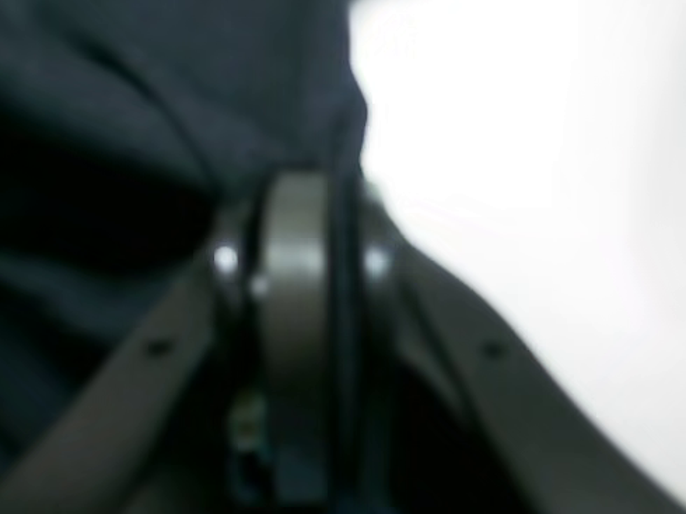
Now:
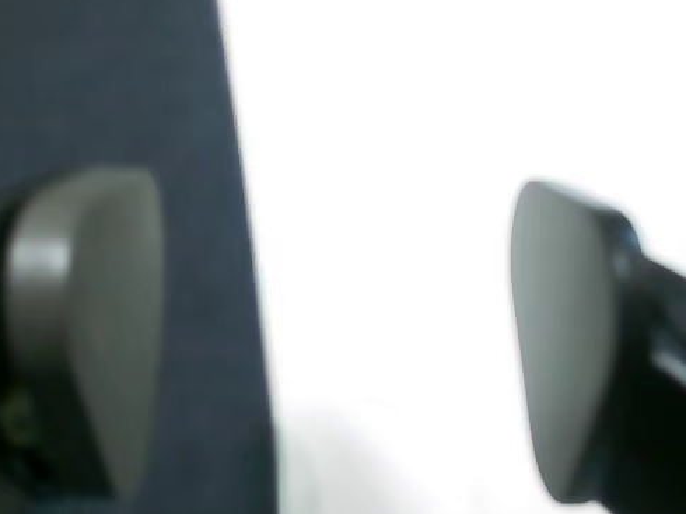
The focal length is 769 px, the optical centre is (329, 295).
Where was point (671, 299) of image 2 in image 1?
on the gripper
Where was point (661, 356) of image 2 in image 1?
on the gripper
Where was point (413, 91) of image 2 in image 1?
out of view
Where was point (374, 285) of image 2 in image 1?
out of view
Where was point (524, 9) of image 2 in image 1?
out of view
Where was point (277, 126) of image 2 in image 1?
out of view
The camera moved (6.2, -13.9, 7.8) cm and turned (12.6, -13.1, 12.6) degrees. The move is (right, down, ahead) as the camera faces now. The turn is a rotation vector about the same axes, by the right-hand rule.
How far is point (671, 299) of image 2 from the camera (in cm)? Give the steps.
Same point in image 1: it moves with the camera, so can't triangulate
Depth by eye ≈ 8.1 cm
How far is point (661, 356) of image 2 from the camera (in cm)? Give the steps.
Same point in image 1: it moves with the camera, so can't triangulate
Depth by eye ≈ 7.8 cm
